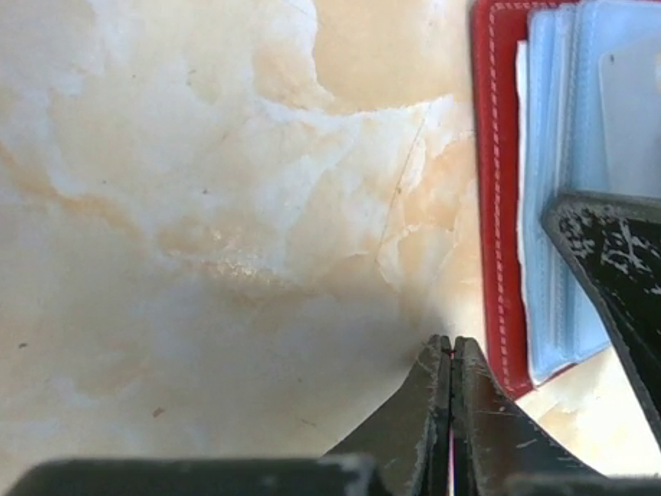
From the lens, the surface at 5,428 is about 0.106 m away.
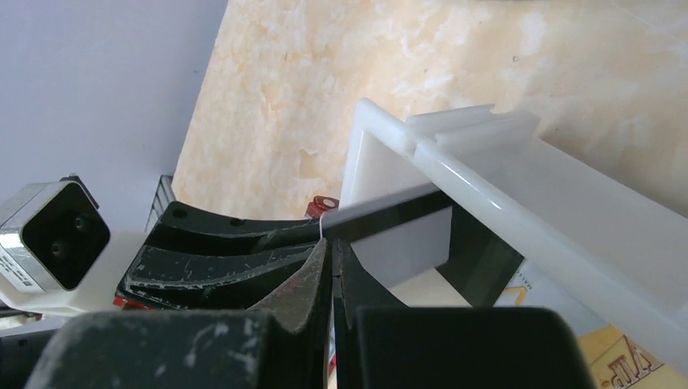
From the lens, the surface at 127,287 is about 0.167 m away.
